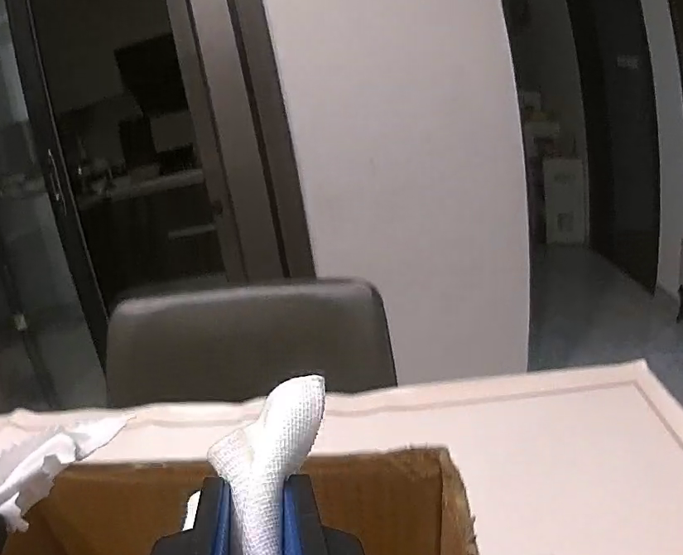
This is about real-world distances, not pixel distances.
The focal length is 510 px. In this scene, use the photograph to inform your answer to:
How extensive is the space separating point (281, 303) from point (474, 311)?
902 mm

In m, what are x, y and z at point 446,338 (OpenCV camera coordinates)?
(0.295, 0.162, 1.398)

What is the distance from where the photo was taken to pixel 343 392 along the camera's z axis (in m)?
0.558

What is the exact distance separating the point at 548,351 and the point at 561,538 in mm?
1840

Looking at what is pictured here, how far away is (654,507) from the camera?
1.048 feet

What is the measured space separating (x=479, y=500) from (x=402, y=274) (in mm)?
996

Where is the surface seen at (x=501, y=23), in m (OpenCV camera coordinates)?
(0.417, -0.639, 1.125)

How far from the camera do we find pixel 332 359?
1.849 feet

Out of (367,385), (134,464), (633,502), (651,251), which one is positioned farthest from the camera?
(651,251)

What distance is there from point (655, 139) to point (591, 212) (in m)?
0.959

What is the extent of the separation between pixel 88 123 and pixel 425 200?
2.979 m

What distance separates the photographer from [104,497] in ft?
0.733

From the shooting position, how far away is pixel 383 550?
22.6 centimetres

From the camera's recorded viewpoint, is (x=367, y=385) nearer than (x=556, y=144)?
Yes

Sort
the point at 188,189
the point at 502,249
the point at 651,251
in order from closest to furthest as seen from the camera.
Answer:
the point at 502,249 < the point at 651,251 < the point at 188,189

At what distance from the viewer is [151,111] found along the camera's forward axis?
3.246 meters

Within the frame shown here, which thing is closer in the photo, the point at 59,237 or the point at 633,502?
the point at 633,502

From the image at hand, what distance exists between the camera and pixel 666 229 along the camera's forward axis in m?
2.192

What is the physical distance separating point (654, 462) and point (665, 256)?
2.345 m

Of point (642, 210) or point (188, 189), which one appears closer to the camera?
point (642, 210)

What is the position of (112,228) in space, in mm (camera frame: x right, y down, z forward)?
(-1567, -379, 3287)

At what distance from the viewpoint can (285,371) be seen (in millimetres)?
571

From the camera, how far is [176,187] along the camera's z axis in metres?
3.212
